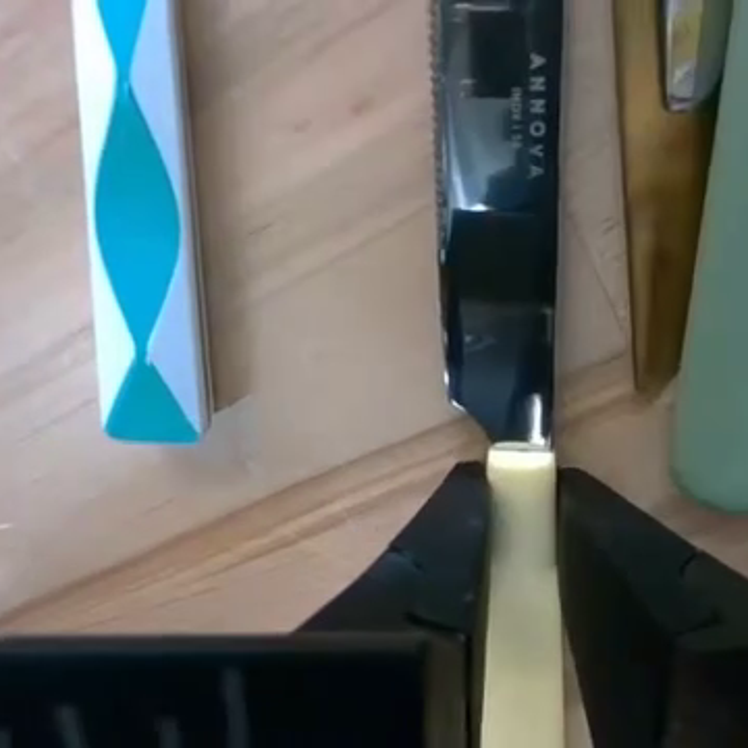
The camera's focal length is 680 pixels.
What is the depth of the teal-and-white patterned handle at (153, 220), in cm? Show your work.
Physical size ≈ 1.3 cm
Edges: (88, 225), (194, 217)
Size in pixels = √((194 - 88)² + (225 - 217)²) = 106 px
Depth = focal length · physical size / size in pixels = 680 · 1.3 / 106 = 8.3 cm
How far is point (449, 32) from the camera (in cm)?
7.6
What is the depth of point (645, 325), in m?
0.09
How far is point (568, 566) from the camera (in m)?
0.09
